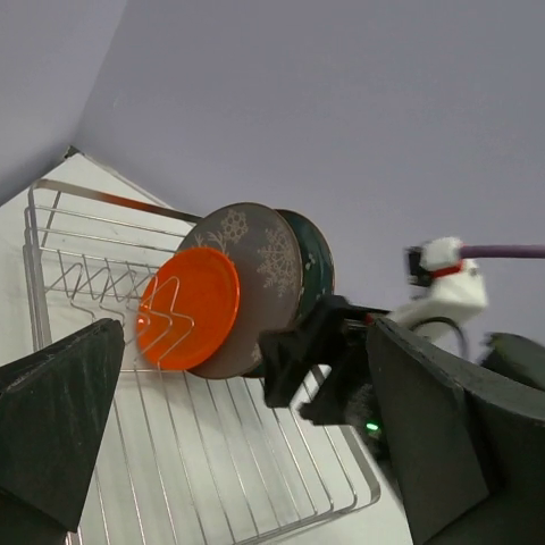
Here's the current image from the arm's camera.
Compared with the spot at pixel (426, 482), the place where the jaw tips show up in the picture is higher.
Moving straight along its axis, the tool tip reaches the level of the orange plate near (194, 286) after 241 mm.
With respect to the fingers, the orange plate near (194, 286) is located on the left.
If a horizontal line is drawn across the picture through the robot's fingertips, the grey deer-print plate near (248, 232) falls above it.
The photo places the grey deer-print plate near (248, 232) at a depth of 533 mm.
